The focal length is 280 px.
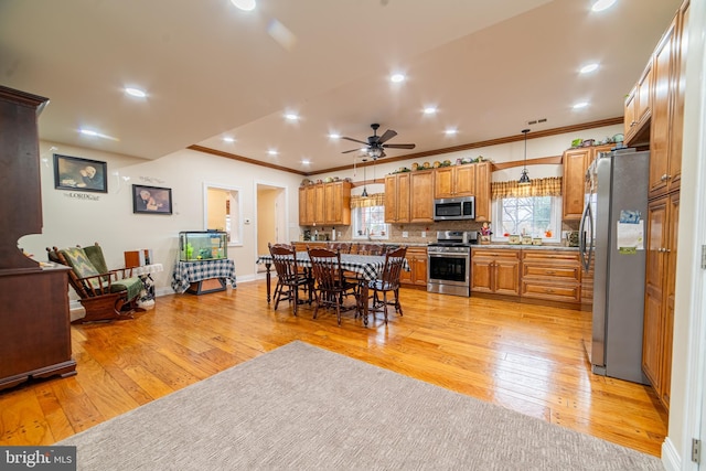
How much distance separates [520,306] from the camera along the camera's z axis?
4211 mm

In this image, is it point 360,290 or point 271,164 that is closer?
point 360,290

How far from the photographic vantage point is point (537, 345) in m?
2.75

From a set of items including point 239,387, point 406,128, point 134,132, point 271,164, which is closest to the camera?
point 239,387

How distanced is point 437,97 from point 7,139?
12.6 feet

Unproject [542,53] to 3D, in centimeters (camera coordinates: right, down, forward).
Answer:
(169, -163, 248)

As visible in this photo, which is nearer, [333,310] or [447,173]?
[333,310]

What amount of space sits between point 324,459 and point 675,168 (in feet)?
8.08

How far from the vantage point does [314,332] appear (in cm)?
313

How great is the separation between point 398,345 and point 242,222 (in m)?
4.63

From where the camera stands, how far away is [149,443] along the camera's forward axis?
1.49 metres

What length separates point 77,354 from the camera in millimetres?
2592

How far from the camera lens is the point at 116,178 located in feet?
14.6

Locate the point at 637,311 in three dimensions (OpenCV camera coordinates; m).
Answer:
(2.09, 0.56, 2.04)

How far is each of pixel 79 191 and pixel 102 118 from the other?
68.0 inches

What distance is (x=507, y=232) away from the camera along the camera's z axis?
4973 millimetres

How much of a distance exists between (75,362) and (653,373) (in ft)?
13.9

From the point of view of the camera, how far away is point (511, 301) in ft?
14.5

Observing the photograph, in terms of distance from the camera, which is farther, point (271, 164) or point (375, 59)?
point (271, 164)

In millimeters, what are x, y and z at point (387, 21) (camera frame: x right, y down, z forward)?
(210, -1296, 1681)

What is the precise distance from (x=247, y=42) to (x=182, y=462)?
2.49m

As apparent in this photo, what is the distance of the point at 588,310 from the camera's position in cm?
250

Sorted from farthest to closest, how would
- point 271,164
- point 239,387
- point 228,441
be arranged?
point 271,164 → point 239,387 → point 228,441
